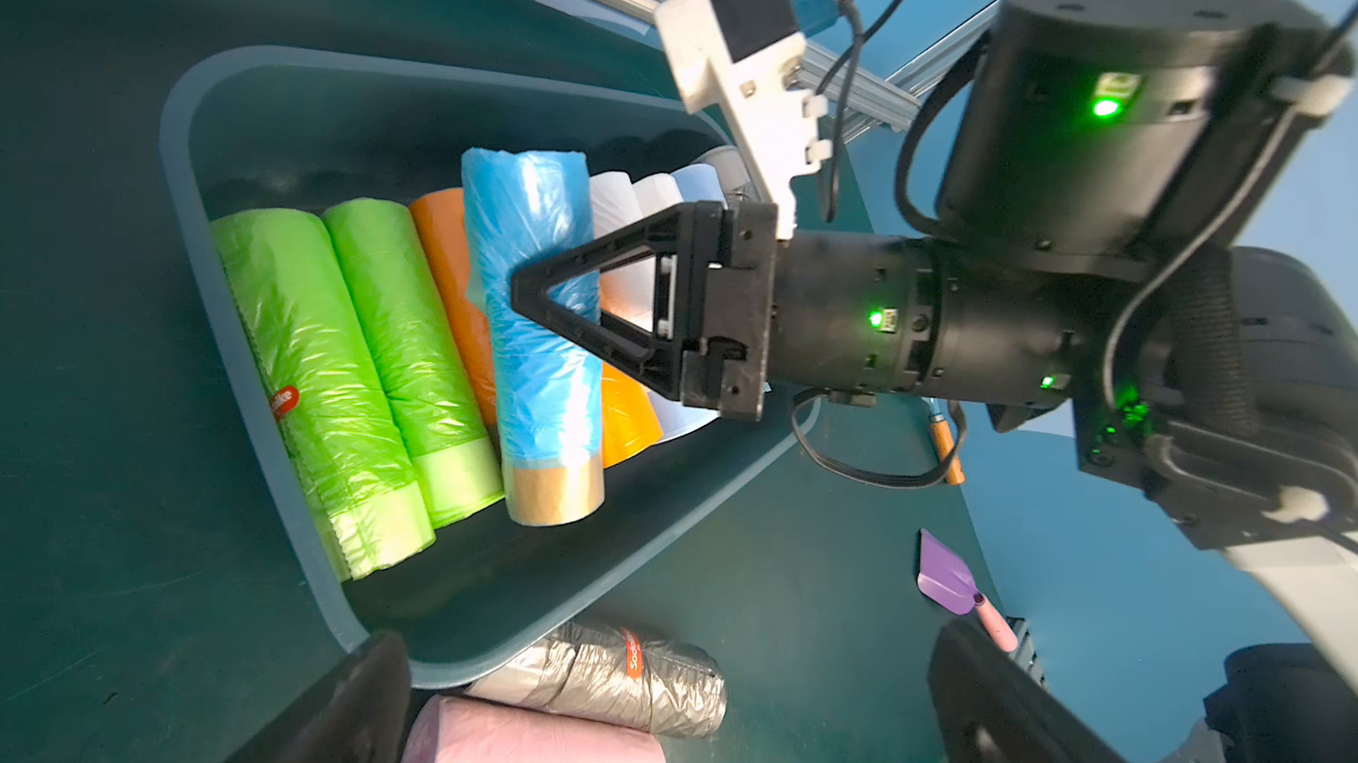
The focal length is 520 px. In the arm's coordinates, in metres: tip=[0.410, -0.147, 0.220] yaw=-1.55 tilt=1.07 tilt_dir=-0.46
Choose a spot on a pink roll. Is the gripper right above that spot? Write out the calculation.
Pink roll: pixel (466, 735)
Where the gripper would land: (380, 612)
Gap right in the picture ≈ 0.035 m
Gap up in the picture ≈ -0.044 m
Picture right, in the arm's axes = (cos(yaw), sin(yaw)) = (cos(-1.55), sin(-1.55)) = (0.021, -1.000)
Picture up, in the arm's axes = (-sin(yaw), cos(yaw)) = (1.000, 0.021)
Move = gap right × picture right + gap up × picture up = 0.035 × (0.021, -1.000) + (-0.044) × (1.000, 0.021) = (-0.043, -0.036) m
Goal = tip + move = (0.410, -0.147) + (-0.043, -0.036) = (0.367, -0.183) m
Length of the move = √((-0.043)² + (-0.036)²) = 0.056 m
Lined up (within 0.02 m)? 0.056 ≥ 0.02, so no
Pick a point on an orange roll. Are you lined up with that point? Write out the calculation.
Orange roll: pixel (435, 209)
Where the gripper would land: (380, 612)
Gap right in the picture ≈ -0.018 m (measured in the arm's xy plane; from this camera angle, the point appears right of the landing spot)
Gap up in the picture ≈ 0.174 m
Picture right, in the arm's axes = (cos(yaw), sin(yaw)) = (cos(-1.55), sin(-1.55)) = (0.021, -1.000)
Picture up, in the arm's axes = (-sin(yaw), cos(yaw)) = (1.000, 0.021)
Move = gap right × picture right + gap up × picture up = -0.018 × (0.021, -1.000) + 0.174 × (1.000, 0.021) = (0.174, 0.022) m
Goal = tip + move = (0.410, -0.147) + (0.174, 0.022) = (0.584, -0.125) m
Length of the move = √(0.174² + 0.022²) = 0.175 m
Lined up (within 0.02 m)? 0.175 ≥ 0.02, so no
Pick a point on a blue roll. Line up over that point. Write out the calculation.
Blue roll: pixel (528, 205)
Where the gripper would land: (380, 612)
Gap right in the picture ≈ -0.007 m (measured in the arm's xy plane; from this camera angle, the point appears right of the landing spot)
Gap up in the picture ≈ 0.127 m
Picture right, in the arm's axes = (cos(yaw), sin(yaw)) = (cos(-1.55), sin(-1.55)) = (0.021, -1.000)
Picture up, in the arm's axes = (-sin(yaw), cos(yaw)) = (1.000, 0.021)
Move = gap right × picture right + gap up × picture up = -0.007 × (0.021, -1.000) + 0.127 × (1.000, 0.021) = (0.127, 0.010) m
Goal = tip + move = (0.410, -0.147) + (0.127, 0.010) = (0.537, -0.137) m
Length of the move = √(0.127² + 0.010²) = 0.127 m
Lined up to begin with (within 0.02 m)? 0.127 ≥ 0.02, so no
